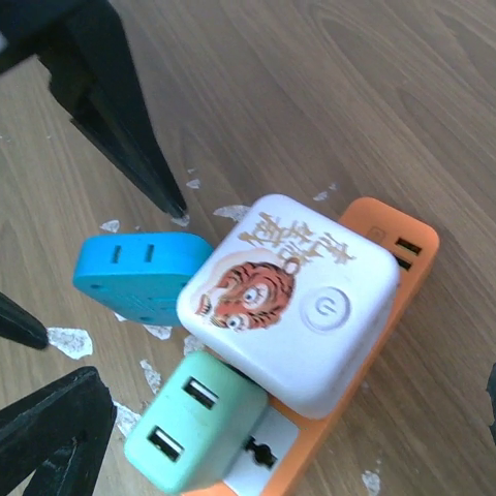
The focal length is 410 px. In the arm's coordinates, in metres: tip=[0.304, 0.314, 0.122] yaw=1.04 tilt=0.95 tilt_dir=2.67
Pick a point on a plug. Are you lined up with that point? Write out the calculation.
Plug: at (187, 439)
Where the gripper would land, going straight down: (307, 400)
Offset right in the image ≈ -0.039 m
Offset up in the image ≈ -0.009 m
Image right, in the arm's axes = (cos(yaw), sin(yaw)) = (cos(1.04), sin(1.04)) = (0.506, 0.862)
Image up, in the arm's axes = (-sin(yaw), cos(yaw)) = (-0.862, 0.506)
Move = offset right × image right + offset up × image up = -0.039 × (0.506, 0.862) + (-0.009) × (-0.862, 0.506) = (-0.012, -0.038) m
Target = tip + move = (0.304, 0.314) + (-0.012, -0.038) = (0.292, 0.276) m
Distance to move = √((-0.012)² + (-0.038)²) = 0.040 m
Lined up (within 0.02 m)? 0.040 ≥ 0.02, so no
